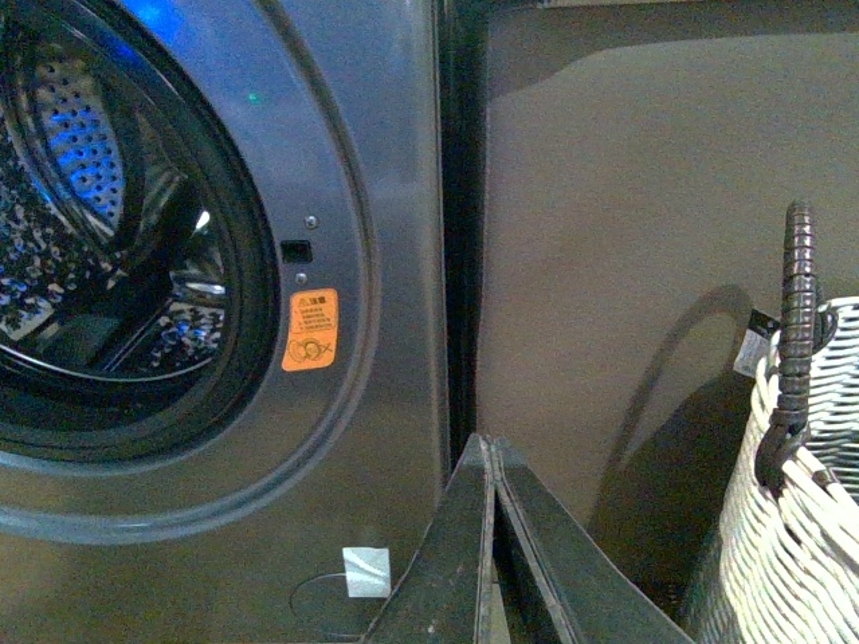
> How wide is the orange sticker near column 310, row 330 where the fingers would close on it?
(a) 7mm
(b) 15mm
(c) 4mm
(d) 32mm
d
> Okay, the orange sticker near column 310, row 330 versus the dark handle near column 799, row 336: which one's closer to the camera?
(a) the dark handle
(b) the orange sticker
a
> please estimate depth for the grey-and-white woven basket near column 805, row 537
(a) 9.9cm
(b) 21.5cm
b
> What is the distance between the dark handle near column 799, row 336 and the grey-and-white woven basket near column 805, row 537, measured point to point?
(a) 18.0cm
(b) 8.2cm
b
